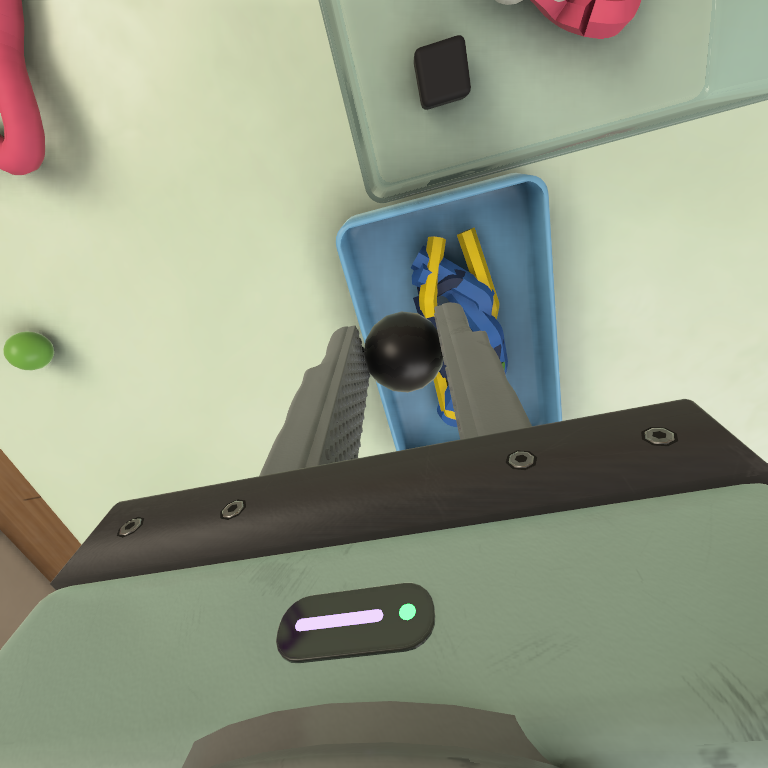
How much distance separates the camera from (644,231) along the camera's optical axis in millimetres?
334

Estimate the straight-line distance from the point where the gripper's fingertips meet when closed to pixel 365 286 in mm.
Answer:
186

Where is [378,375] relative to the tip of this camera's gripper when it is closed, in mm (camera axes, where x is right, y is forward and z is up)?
(-10, -7, -15)

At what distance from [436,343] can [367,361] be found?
0.099 feet

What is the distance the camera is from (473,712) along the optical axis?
37 millimetres

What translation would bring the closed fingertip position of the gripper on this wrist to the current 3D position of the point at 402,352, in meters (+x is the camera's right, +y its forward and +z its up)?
(0.000, -0.016, -0.006)

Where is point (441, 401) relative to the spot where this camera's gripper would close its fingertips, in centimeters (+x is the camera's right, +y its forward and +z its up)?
(4.4, 19.3, -3.5)

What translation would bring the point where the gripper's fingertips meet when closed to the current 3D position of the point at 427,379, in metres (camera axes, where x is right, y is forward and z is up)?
(0.011, -0.007, -0.017)

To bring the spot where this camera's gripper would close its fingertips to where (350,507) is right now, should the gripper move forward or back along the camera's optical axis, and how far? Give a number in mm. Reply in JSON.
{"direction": "back", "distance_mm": 117}

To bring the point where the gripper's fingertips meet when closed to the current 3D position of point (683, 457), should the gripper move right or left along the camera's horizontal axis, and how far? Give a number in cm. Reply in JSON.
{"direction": "right", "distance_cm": 3.5}

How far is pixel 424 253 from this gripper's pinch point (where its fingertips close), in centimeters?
16.1

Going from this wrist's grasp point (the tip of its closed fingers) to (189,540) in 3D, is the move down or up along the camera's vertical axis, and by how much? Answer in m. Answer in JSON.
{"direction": "down", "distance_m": 0.045}

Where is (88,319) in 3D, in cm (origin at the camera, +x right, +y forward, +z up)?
(-27.2, 38.6, 5.9)

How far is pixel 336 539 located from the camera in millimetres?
62

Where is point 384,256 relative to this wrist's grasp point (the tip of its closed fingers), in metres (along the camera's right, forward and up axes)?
(-0.007, 0.161, 0.086)

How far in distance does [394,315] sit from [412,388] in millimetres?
32

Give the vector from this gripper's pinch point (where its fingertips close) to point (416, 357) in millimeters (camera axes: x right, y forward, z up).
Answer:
(6, -15, -8)

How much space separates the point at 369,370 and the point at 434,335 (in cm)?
3.2

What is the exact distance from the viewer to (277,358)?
0.399 m

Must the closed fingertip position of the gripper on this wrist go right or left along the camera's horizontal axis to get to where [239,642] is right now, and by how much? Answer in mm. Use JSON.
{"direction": "left", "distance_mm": 25}
